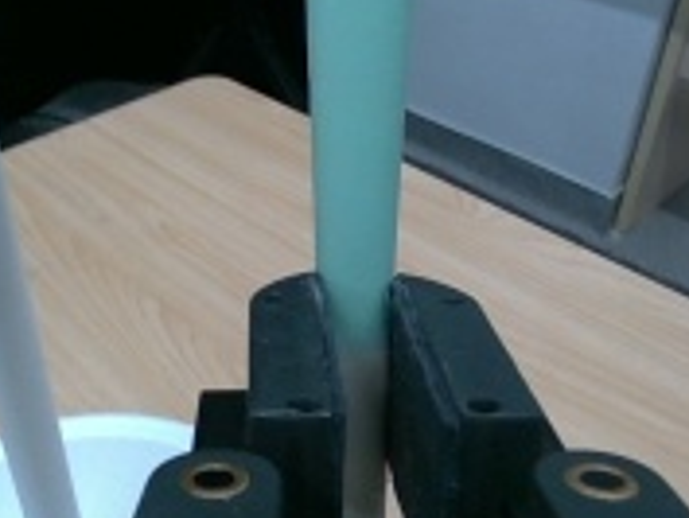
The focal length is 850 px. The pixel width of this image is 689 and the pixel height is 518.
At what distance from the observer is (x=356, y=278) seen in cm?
9.6

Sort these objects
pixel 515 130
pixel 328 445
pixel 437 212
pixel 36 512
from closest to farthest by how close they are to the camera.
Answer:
pixel 328 445 < pixel 36 512 < pixel 437 212 < pixel 515 130

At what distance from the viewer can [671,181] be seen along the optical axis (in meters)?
1.783

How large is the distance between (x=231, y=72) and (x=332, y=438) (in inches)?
65.52

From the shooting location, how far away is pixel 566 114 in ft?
5.494

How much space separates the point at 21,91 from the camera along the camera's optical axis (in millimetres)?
1616

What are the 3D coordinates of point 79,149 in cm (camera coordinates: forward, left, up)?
(64.1, 20.4, 8.4)

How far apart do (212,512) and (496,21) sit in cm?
171.9

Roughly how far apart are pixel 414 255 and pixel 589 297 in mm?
111

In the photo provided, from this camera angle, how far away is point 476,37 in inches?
68.41

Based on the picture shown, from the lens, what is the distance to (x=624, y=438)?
43.6 centimetres

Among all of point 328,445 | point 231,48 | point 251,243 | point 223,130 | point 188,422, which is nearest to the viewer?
point 328,445

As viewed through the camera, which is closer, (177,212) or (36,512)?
(36,512)

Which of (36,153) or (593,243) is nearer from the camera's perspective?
(36,153)

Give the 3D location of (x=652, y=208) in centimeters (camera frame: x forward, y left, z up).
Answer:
(177.1, -62.0, 10.1)

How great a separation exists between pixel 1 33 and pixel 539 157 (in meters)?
1.070

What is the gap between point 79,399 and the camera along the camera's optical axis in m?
0.434

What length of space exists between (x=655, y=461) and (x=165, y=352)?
10.28 inches

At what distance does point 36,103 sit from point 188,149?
1.141 metres

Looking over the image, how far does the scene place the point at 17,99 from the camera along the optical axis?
1.620 metres

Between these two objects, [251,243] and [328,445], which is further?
[251,243]

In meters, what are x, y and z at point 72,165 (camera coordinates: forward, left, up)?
(0.623, 0.205, 0.070)

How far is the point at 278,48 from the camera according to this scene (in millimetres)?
1653
